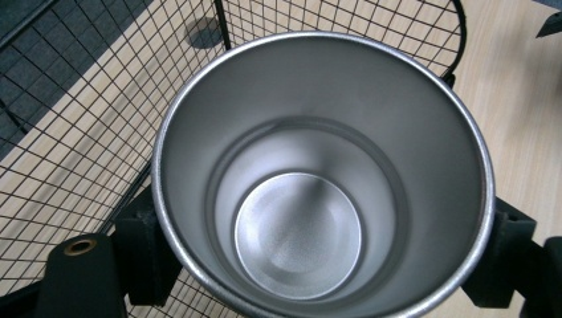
> What depth does the camera see the empty cup near [298, 232] at? [mm] A rough figure will do. Reply in plain English.
Estimated at 103 millimetres.
> Which is the closer of the two, the surface at [370, 104] or the surface at [504, 188]? Reply in plain English.
Should be the surface at [370, 104].
> Looking at this photo, what's the depth of the surface at [127, 196]? [mm] A rough figure will do. Reply in plain English.
Depth: 265 millimetres.
> I'm trying to figure out if the surface at [28, 232] or the surface at [265, 28] is closer to the camera. Which? Reply in plain English.
It looks like the surface at [28, 232] is nearer.
> From the viewpoint of this shot, is the surface at [318, 211] under 50 millimetres away?
No
